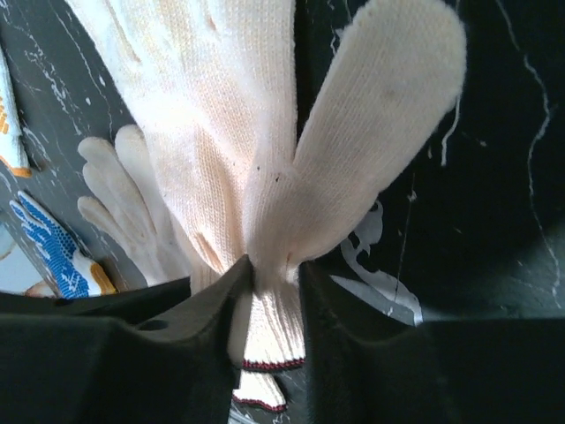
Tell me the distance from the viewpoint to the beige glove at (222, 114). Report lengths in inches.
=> That's 4.9 inches.
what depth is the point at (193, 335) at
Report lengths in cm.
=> 6.2 centimeters or so.
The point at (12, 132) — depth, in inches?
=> I'd estimate 11.0 inches.
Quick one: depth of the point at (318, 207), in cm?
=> Roughly 11.5 centimeters from the viewpoint.
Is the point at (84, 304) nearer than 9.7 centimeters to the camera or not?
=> no
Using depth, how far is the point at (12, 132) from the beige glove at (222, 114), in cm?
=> Approximately 25.3 centimeters.
